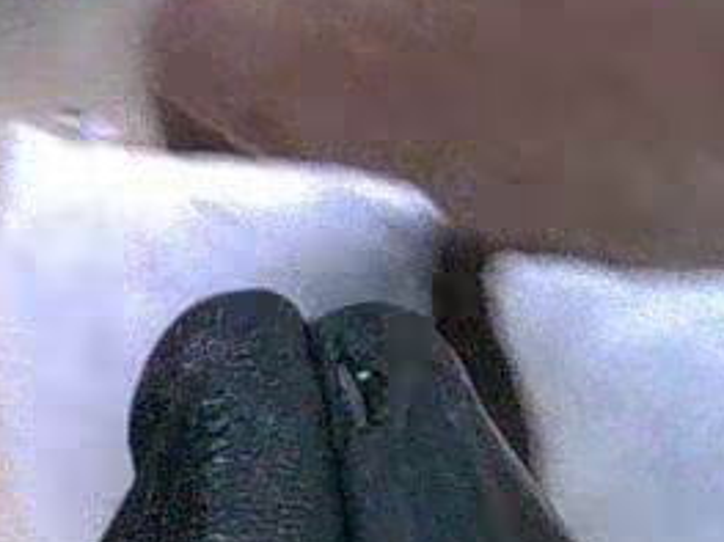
Depth-wise, of point [188, 469] and point [708, 158], the nearer is point [188, 469].
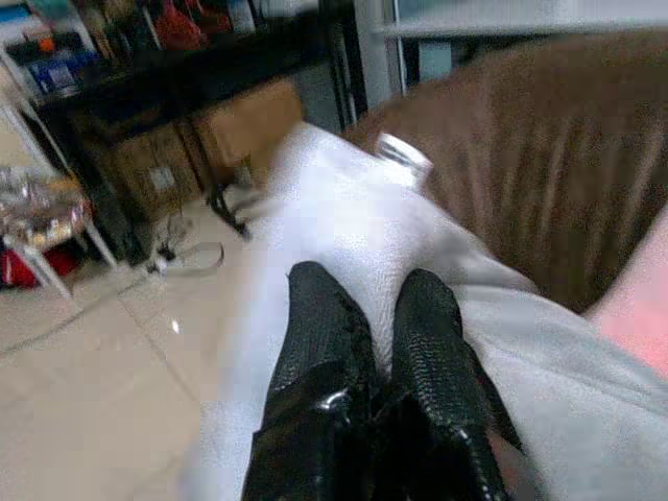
Depth-wise, of point [171, 377] and point [538, 181], the nearer is point [538, 181].
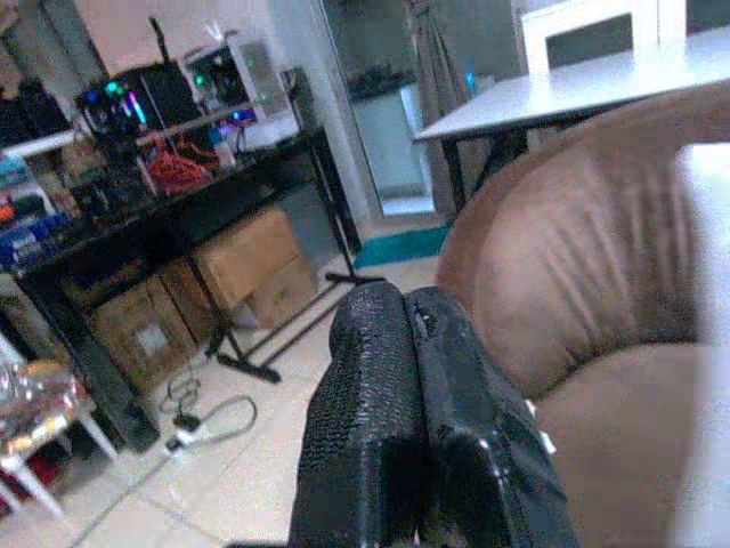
Depth-wise, of point [510, 187] and point [338, 416], the nearer is point [338, 416].
